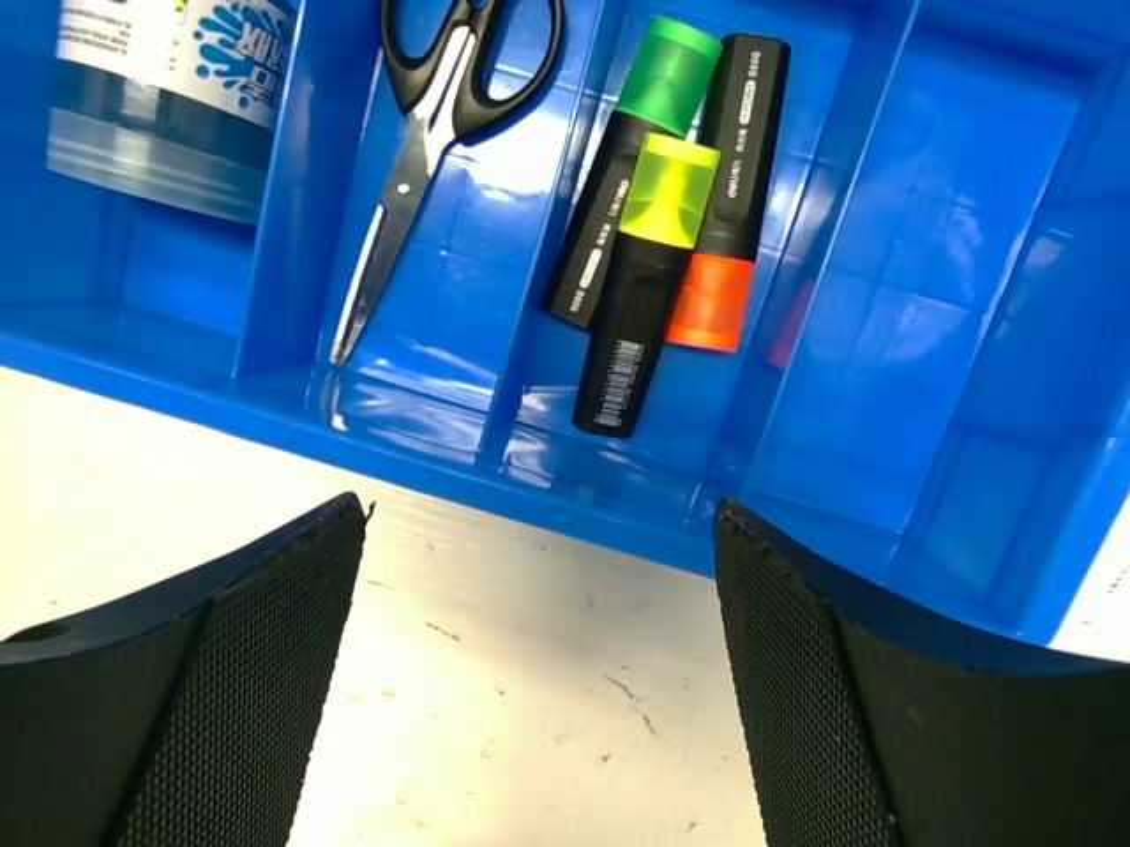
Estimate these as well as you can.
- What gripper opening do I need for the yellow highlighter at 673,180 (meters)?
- ~0.024m.
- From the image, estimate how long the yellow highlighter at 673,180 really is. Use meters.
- ~0.105m.
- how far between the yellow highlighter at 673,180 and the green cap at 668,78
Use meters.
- ~0.035m.
